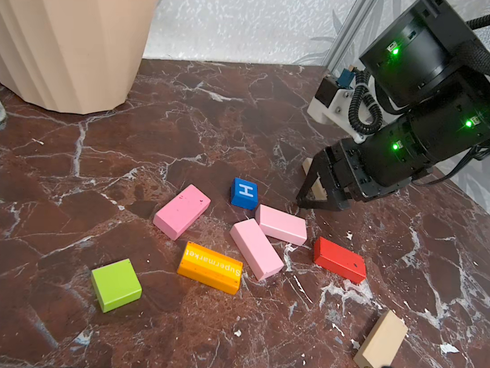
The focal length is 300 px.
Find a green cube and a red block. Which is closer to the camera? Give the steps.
Green cube: pixel (115, 282), depth ≈ 23.9 cm
Red block: pixel (332, 255), depth ≈ 34.8 cm
Comparison: 23.9 < 34.8
Closer: green cube
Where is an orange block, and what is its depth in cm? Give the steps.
Location: (204, 265)
Edges: (182, 257), (240, 279)
Apparent size = √((240 − 182)² + (279 − 257)²) = 62 px
Actual size ≈ 5.7 cm
Depth = focal length × actual size ÷ apparent size = 300 × 5.7 ÷ 62 = 27.6 cm
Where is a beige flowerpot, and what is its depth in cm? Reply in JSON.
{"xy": [61, 2], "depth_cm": 25.6}
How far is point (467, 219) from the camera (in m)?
0.558
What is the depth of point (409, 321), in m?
0.348
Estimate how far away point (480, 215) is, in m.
0.587
